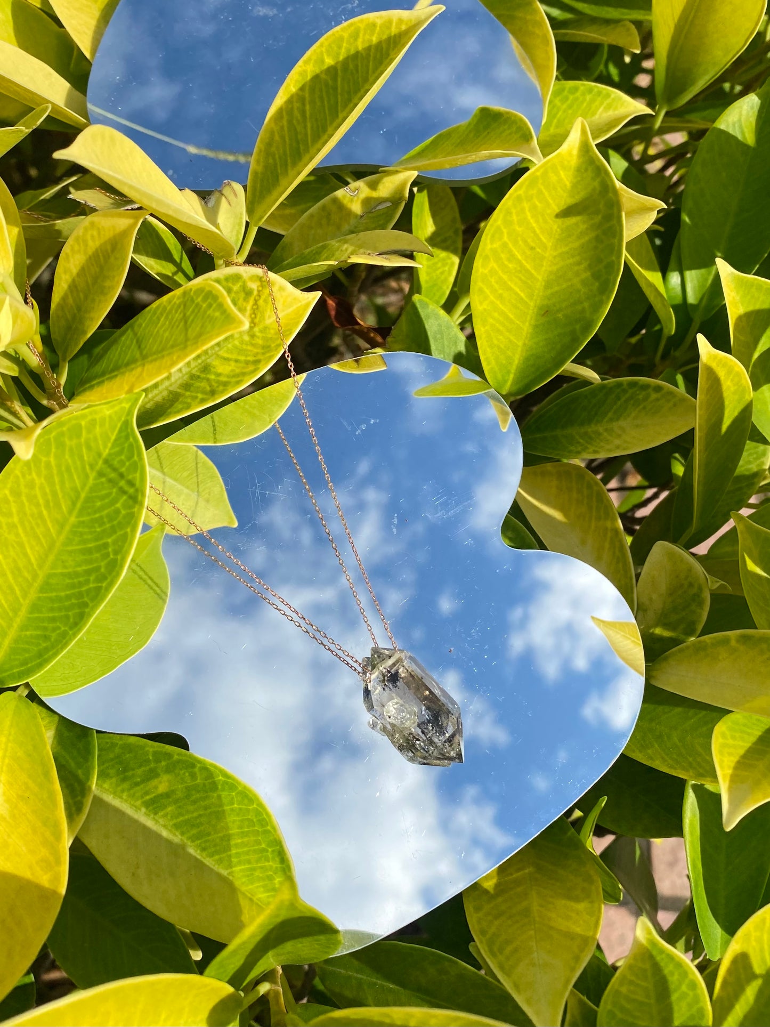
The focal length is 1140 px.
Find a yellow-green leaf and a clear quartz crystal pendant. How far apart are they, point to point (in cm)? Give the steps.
Yellow-green leaf: pixel (546, 267), depth ~ 20.2 cm
Clear quartz crystal pendant: pixel (412, 709), depth ~ 19.5 cm
Difference across the image ~ 8.1 cm
Depth difference = 20.2 - 19.5 = 0.7 cm
Straight-line distance = sqrt(difference across the image**2 + depth difference**2) = sqrt(8.1**2 + 0.7**2) = 8.1 cm
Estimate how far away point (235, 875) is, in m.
0.177
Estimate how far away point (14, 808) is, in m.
0.171
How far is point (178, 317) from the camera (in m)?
0.182
